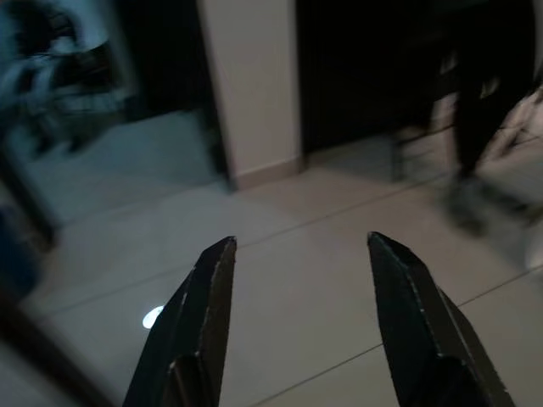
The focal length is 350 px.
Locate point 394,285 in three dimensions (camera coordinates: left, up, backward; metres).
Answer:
(-0.030, -0.021, -0.087)

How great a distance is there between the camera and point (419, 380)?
0.072 meters

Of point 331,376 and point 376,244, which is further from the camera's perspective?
point 331,376

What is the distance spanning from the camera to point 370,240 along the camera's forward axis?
112mm

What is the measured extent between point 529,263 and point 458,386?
1.159m

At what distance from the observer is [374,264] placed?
0.339 feet

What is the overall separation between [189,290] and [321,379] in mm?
867

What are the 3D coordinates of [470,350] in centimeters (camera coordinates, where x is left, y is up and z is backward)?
(-3.7, -2.8, -6.6)

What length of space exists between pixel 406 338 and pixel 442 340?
0.039 feet

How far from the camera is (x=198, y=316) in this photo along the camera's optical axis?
7.5 cm

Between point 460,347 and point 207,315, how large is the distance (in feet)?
0.167

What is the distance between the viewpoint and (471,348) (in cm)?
6.7

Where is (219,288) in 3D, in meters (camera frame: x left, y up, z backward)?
(0.014, -0.021, -0.087)

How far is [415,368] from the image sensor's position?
74 millimetres

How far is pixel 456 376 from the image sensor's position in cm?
6.5

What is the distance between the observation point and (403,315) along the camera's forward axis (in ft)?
0.265

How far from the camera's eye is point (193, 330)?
0.234 feet

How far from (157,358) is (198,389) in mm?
12
